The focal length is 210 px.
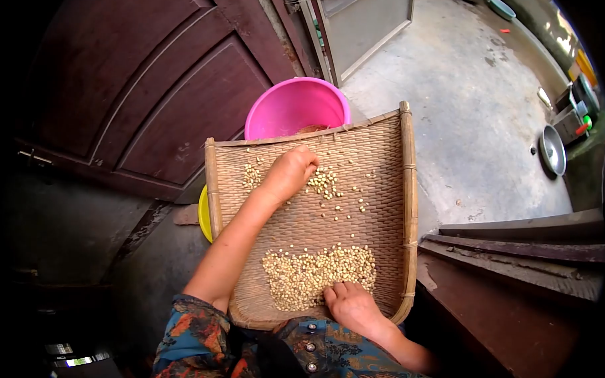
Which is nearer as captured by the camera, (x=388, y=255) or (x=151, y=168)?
(x=388, y=255)

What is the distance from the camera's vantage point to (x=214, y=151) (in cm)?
42.4

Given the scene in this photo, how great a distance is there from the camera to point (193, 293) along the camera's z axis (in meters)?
0.256

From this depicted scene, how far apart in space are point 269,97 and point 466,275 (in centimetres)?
77.9

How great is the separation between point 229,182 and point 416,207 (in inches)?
14.75

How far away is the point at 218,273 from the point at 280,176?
0.187 m

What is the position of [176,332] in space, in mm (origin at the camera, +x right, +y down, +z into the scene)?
(-165, 187, 180)

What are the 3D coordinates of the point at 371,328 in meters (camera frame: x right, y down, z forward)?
(0.106, 0.215, 0.249)

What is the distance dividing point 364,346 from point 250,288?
0.892 feet

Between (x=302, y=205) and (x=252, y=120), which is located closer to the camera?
(x=302, y=205)

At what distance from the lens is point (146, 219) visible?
1012mm

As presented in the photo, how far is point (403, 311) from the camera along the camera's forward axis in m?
0.259

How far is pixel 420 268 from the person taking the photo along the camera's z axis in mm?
524

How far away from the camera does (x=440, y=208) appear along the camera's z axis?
742 millimetres

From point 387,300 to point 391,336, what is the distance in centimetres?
8.9

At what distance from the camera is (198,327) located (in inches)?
7.89

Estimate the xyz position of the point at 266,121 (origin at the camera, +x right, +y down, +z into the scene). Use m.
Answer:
(-0.135, -0.256, 0.742)

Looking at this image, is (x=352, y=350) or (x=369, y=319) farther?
(x=369, y=319)

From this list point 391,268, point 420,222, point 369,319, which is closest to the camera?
point 369,319

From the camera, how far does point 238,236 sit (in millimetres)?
300

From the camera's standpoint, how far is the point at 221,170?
0.436 m

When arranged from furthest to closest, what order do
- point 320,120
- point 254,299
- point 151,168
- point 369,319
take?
point 320,120, point 151,168, point 254,299, point 369,319

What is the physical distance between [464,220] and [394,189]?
2.374 ft
